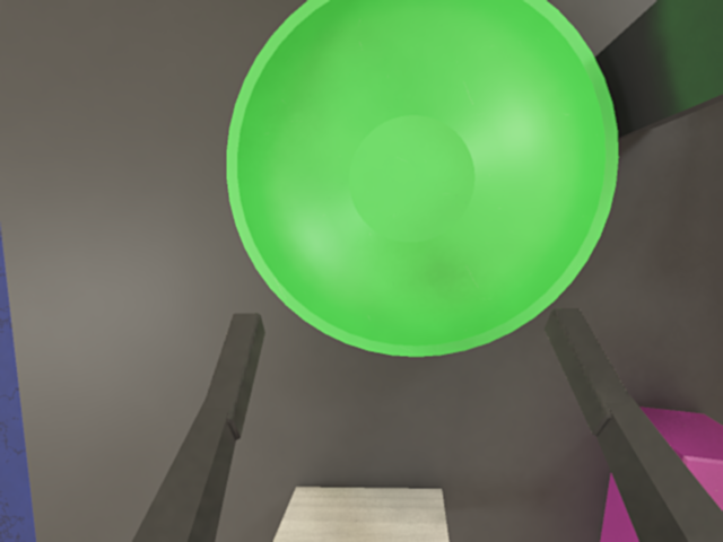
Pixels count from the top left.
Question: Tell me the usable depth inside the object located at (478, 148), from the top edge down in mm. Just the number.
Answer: 30

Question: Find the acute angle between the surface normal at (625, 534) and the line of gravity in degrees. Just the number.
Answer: 90

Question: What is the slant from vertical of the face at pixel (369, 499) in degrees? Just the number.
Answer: 0

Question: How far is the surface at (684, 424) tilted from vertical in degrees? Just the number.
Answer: 0

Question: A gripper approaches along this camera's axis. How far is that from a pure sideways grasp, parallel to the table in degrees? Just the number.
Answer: 81

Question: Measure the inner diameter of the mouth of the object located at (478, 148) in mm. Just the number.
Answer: 112

